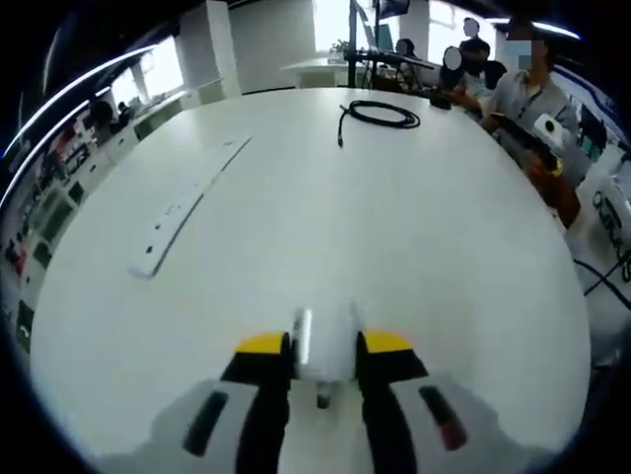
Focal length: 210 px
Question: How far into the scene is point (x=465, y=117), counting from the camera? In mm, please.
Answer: 460 mm.

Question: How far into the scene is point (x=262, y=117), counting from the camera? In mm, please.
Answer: 418 mm.

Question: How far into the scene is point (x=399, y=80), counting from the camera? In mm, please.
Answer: 1750 mm.

